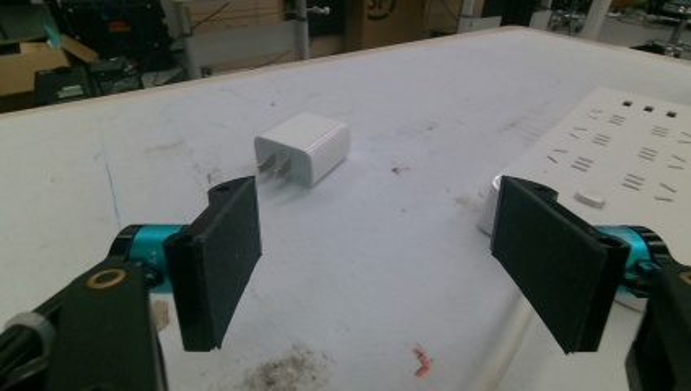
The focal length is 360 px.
Q: Can you tell how far the charger at (305, 149) is from the camera?
A: Roughly 21.7 centimeters.
Q: distance camera the surface at (455, 74)
A: Roughly 41.6 centimeters.
Q: Which is nearest the camera out of the surface at (507, 183) and the surface at (594, 320)?
A: The surface at (594, 320).
Q: Does the surface at (471, 103) fall at a range of less than 55 centimeters from the camera?
A: Yes.
Q: Report the depth value at the surface at (276, 136).
A: Roughly 22.7 centimeters.
Q: How much more remote from the camera is the surface at (297, 166) than the surface at (431, 308)?
A: Roughly 6.6 centimeters.
